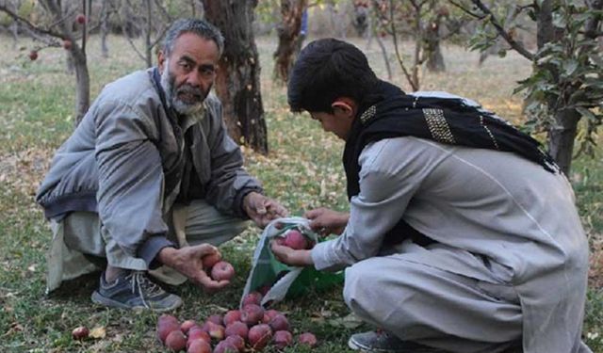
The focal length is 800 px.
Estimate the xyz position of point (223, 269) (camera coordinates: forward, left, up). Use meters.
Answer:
(3.28, 0.32, -0.38)

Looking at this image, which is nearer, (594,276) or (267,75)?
(594,276)

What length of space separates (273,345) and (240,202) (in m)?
0.98

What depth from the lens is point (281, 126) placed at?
998cm

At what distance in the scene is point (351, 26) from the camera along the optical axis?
32.3 metres

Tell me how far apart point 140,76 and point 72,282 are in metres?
1.06

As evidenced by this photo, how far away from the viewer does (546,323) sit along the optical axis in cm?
279

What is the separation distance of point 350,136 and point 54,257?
1651 millimetres

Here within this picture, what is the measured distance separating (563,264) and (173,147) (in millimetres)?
1801

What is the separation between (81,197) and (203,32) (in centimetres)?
95

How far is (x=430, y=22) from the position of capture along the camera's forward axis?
43.9ft

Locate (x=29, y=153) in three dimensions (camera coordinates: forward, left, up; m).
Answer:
(7.56, 2.57, 0.21)

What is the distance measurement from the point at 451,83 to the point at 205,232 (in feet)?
40.3

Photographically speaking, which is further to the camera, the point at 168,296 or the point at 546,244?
the point at 168,296

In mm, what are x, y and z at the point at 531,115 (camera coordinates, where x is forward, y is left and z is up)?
(4613, -1329, 353)

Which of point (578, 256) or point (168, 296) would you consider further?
point (168, 296)

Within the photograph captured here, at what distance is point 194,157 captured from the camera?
3.90 m

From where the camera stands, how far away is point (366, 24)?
28.9m

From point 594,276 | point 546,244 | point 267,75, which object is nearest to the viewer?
point 546,244

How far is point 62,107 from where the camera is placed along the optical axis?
10664 millimetres

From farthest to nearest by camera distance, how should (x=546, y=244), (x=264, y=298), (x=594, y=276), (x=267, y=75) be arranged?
(x=267, y=75)
(x=594, y=276)
(x=264, y=298)
(x=546, y=244)

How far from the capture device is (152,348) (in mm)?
3230

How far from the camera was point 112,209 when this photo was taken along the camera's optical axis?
3445mm
